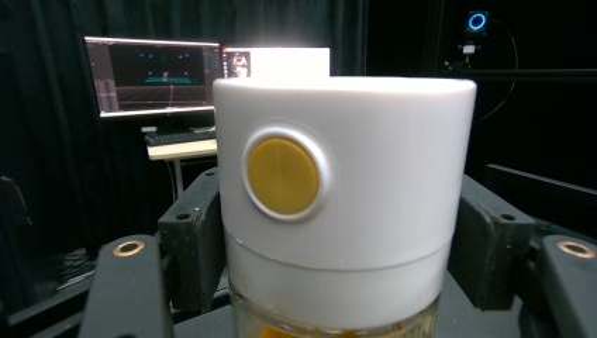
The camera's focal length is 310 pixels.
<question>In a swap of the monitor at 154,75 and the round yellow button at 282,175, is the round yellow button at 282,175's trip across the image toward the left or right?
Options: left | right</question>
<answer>left</answer>
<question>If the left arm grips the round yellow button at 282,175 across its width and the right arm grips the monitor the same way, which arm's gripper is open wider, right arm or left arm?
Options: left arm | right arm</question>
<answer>right arm</answer>
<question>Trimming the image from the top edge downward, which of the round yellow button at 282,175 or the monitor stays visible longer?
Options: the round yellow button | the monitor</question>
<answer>the round yellow button</answer>
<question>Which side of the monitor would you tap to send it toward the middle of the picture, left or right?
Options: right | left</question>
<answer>left</answer>
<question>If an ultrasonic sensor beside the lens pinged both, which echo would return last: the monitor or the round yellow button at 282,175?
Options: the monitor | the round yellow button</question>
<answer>the monitor</answer>
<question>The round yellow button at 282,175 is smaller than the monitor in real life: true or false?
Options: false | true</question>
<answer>true</answer>
